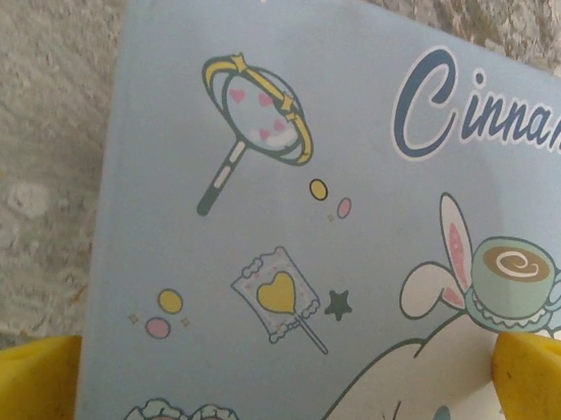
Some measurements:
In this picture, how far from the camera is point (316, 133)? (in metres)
0.072 m

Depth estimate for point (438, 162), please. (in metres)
0.081 m

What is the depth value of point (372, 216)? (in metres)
0.077 m

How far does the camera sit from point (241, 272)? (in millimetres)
69 mm

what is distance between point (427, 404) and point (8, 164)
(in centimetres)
12.6 cm

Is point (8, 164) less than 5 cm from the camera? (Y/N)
N

